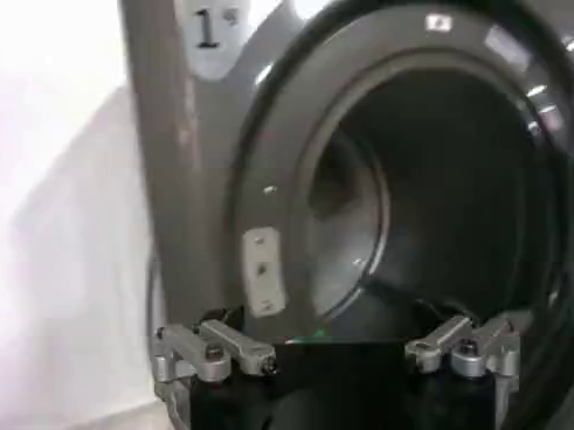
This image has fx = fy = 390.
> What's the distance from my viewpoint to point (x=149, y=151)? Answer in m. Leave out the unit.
0.364
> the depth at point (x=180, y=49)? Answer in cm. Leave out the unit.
34.3
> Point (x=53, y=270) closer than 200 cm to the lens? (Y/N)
Y
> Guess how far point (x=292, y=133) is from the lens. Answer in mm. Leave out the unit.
389
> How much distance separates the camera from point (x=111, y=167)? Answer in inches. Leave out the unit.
43.6
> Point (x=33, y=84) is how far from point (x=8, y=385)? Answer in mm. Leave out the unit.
769
